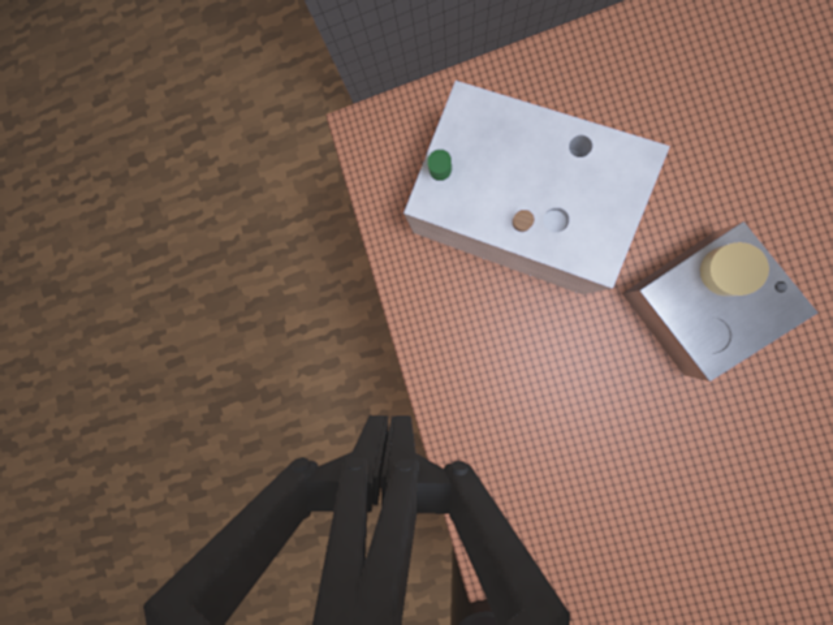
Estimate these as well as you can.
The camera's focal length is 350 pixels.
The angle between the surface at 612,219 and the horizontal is 0°.
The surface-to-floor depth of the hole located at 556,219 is 1cm.
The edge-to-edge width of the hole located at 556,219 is 2cm.
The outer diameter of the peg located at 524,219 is 2cm.
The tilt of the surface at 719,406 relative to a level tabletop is 0°.
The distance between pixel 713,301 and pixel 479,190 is 25cm.
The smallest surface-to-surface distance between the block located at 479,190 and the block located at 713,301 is 4cm.
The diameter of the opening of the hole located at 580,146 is 2cm.
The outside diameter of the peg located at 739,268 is 5cm.
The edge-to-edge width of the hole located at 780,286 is 1cm.
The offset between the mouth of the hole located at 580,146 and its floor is 3cm.
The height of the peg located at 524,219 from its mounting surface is 1cm.
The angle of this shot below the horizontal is 83°.
